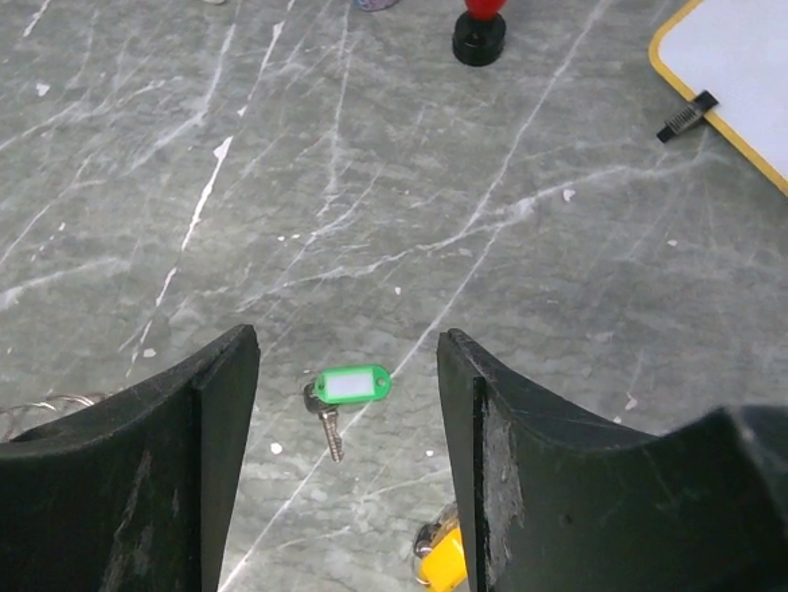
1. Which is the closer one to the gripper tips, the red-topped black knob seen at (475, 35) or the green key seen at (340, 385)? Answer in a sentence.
It's the green key.
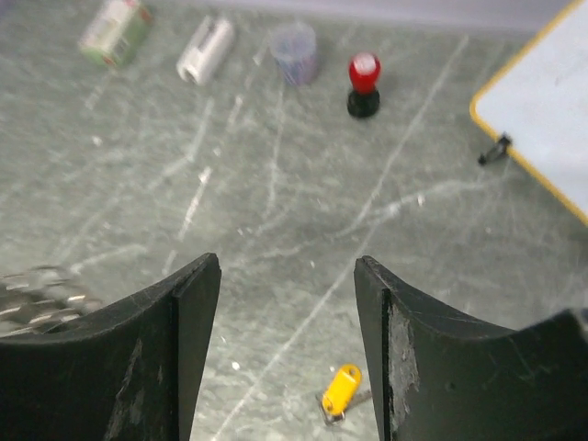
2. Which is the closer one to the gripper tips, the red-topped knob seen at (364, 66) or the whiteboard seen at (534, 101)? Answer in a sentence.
It's the red-topped knob.
